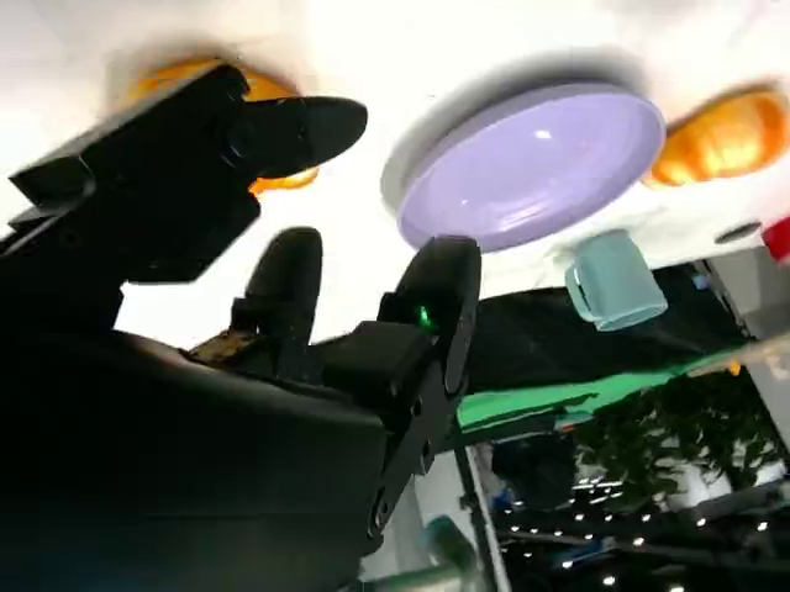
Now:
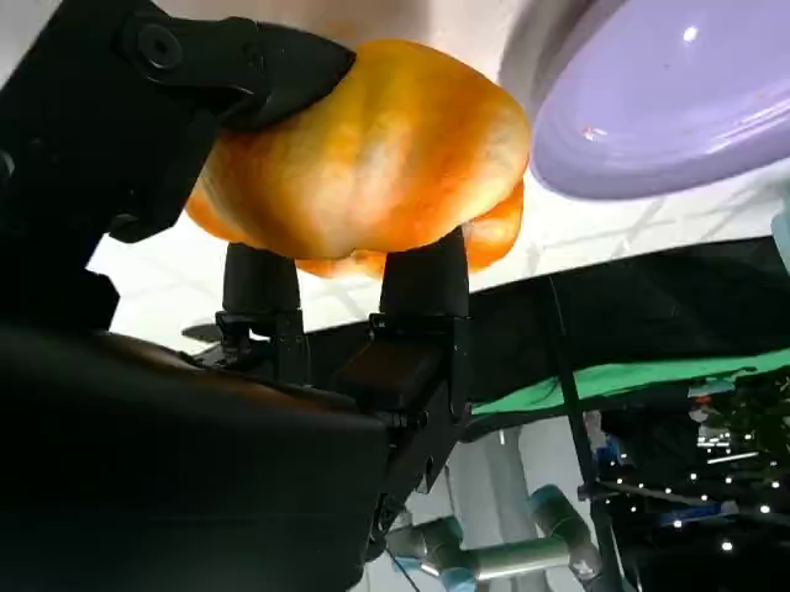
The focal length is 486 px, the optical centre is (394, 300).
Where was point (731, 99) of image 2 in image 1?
[520, 195]
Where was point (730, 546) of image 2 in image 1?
[611, 581]
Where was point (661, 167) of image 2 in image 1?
[488, 233]
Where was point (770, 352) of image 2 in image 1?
[606, 378]
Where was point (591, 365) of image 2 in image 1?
[470, 393]
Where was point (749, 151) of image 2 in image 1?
[537, 225]
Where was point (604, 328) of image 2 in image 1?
[479, 362]
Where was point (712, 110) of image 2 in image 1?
[511, 200]
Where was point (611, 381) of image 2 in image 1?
[487, 408]
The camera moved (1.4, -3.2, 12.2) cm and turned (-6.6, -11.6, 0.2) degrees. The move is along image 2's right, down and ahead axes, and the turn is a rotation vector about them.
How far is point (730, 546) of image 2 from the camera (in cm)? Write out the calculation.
Same point in image 1: (611, 581)
Lens distortion: small
Without the rotation = (611, 581) rotated by (6.6, 11.6, -0.2) degrees = (725, 537)
Shift in y = 537 - 546 = -9 px, too small to triangulate
Depth ≈ 419.6 cm
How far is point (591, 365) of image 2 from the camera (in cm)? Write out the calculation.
Same point in image 1: (470, 393)
Lens distortion: small
Without the rotation = (470, 393) rotated by (6.6, 11.6, -0.2) degrees = (574, 339)
Shift in y = 339 - 365 = -26 px
Pixels from centre = 339 - 300 = 39 px
Depth = (focal length · move down - pixels from centre · move ahead) / shift = (486 · (-3.2) - 39 · 12.2) / (-26) = (-1555.2 - 475.8) / (-26) = -2031 / (-26) = 78.1 cm
